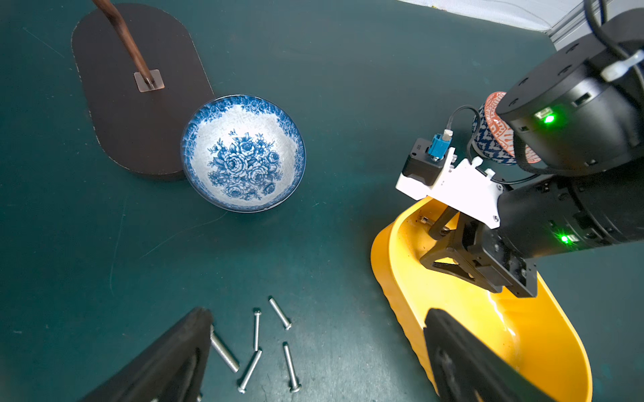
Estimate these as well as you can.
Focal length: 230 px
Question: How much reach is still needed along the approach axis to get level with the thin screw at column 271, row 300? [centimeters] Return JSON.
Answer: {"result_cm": 10}

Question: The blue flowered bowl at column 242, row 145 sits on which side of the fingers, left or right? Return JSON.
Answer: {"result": "left"}

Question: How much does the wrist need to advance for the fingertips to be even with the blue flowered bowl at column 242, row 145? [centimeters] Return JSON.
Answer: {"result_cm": 19}

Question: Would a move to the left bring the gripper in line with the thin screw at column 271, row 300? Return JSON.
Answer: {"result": true}

